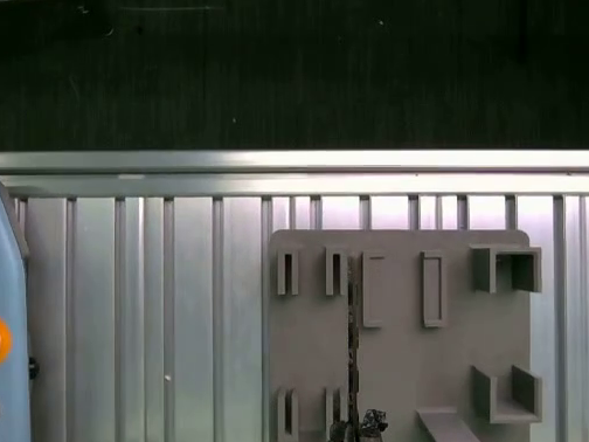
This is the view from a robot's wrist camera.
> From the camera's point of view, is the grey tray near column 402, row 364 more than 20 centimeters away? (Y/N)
Y
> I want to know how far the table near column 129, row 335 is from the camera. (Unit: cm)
37.7
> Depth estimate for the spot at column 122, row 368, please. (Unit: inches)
14.8
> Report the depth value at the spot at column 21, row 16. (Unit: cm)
126.2
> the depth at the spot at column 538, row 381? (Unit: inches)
12.4
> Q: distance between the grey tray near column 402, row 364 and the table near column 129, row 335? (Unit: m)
0.221
